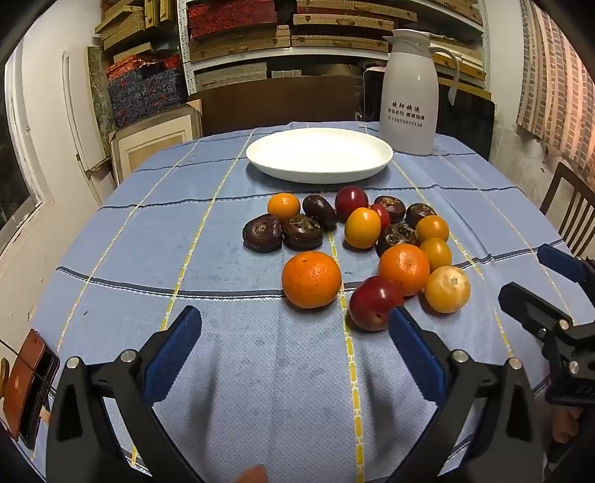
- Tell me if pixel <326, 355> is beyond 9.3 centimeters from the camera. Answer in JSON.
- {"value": true}
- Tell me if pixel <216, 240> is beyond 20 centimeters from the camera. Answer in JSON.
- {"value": true}
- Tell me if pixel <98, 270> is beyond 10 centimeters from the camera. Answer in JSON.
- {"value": true}
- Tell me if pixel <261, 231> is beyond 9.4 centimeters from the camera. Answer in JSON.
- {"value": true}
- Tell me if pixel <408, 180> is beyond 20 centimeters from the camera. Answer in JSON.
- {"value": true}
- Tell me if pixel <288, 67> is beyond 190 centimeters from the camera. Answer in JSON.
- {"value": false}
